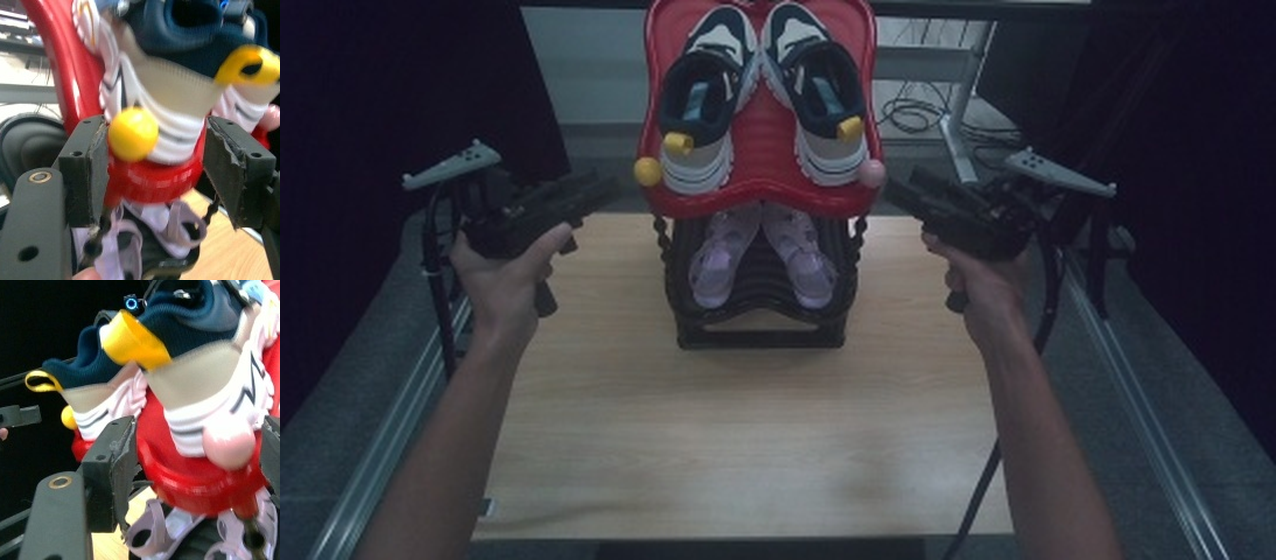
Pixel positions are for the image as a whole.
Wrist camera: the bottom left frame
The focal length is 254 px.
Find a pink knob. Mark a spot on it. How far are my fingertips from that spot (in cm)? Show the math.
Where the fingertips would meet: at (196, 438), depth ≈ 11.2 cm
Pink knob: at (230, 447), depth ≈ 13.9 cm
Forward = object depth - fingertip depth = 13.9 - 11.2 = 2.7 cm
Right of the fingertips ≈ 2.1 cm
Down from the fingertips ≈ 0.7 cm
Distance = √(forward² + right² + down²) = √(2.7² + 2.1² + 0.7²) = 3.5 cm
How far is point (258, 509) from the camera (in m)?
0.16
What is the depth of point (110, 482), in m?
0.08
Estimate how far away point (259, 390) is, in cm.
17.4
